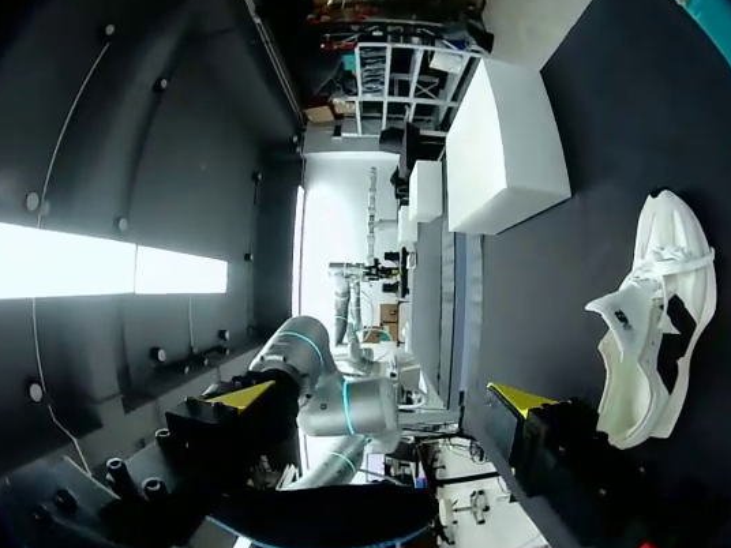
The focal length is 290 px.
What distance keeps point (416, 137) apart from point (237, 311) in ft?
12.294

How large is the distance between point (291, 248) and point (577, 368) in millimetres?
4736

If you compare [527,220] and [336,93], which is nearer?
[527,220]

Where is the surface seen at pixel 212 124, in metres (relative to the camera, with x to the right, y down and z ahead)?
(-2.042, -1.968, 3.011)

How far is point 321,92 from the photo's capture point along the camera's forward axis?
3.240 meters

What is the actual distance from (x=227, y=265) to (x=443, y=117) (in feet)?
12.463

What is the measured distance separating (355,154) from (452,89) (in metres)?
2.109

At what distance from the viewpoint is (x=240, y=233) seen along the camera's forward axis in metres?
4.347

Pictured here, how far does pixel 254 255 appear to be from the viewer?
15.768 ft

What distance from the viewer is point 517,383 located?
0.582 metres

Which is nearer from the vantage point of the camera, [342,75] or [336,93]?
[342,75]

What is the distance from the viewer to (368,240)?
4073mm

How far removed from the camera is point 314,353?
0.432 meters

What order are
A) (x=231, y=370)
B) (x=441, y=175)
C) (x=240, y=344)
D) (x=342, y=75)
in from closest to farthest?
1. (x=441, y=175)
2. (x=342, y=75)
3. (x=231, y=370)
4. (x=240, y=344)

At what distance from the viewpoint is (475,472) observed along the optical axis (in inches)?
95.39

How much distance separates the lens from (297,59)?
2657 millimetres

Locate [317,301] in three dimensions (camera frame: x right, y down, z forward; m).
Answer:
(-0.834, 0.477, 4.869)
